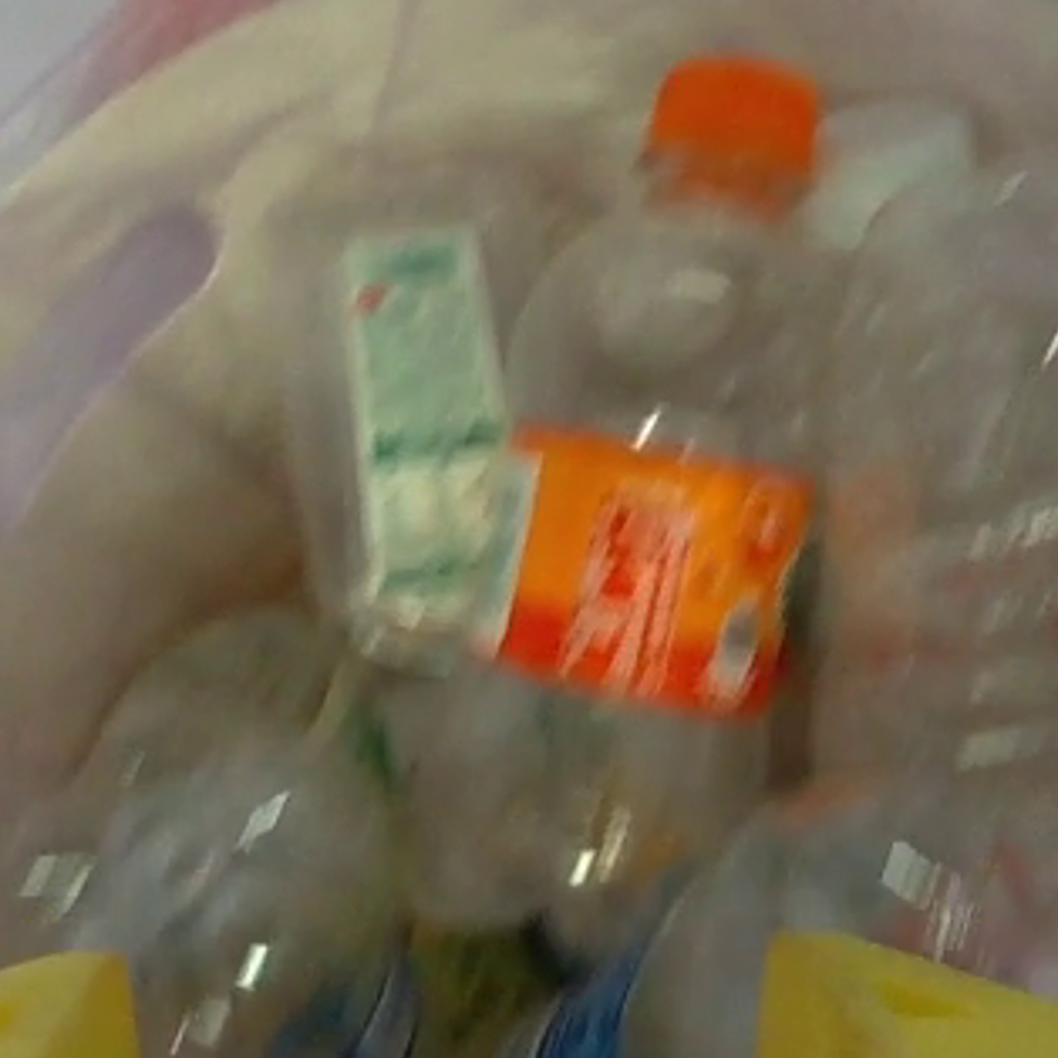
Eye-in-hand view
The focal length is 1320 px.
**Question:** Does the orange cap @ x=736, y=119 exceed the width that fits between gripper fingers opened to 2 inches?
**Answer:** No.

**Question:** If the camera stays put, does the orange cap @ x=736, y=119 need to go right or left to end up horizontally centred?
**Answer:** left

